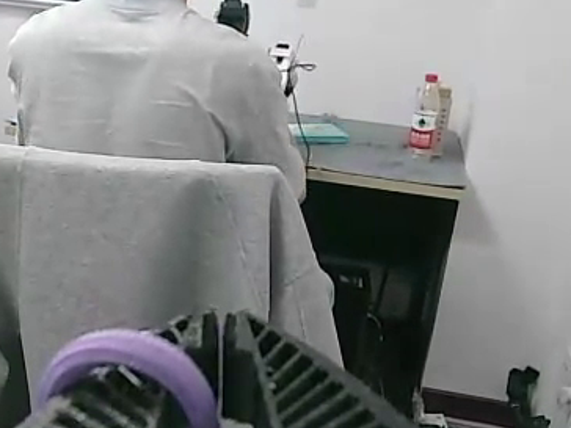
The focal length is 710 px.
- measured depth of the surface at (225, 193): 697 millimeters.
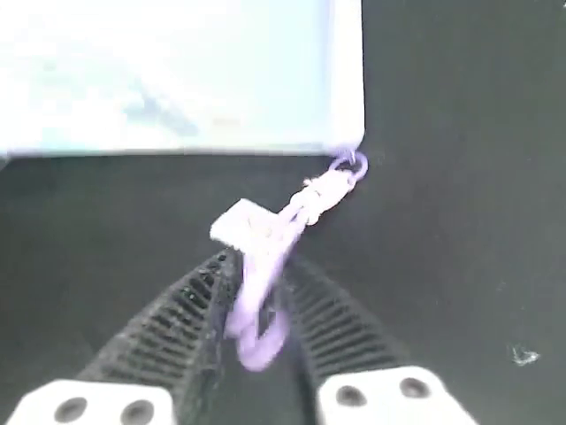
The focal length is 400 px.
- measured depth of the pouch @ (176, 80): 215 millimeters.
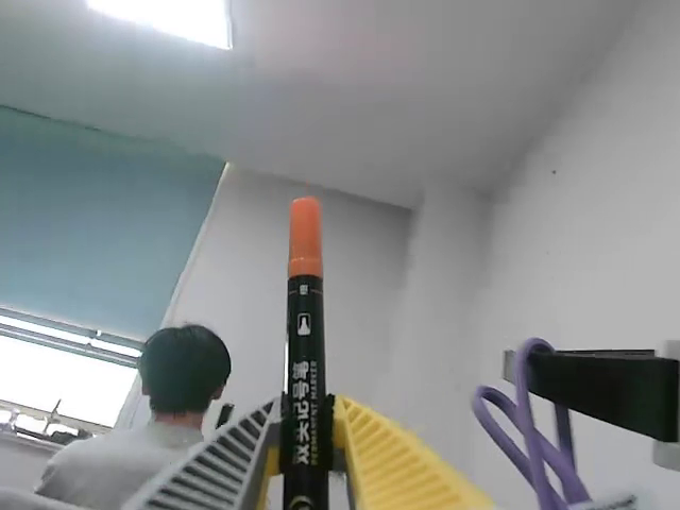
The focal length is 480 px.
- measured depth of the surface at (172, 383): 1144 millimeters.
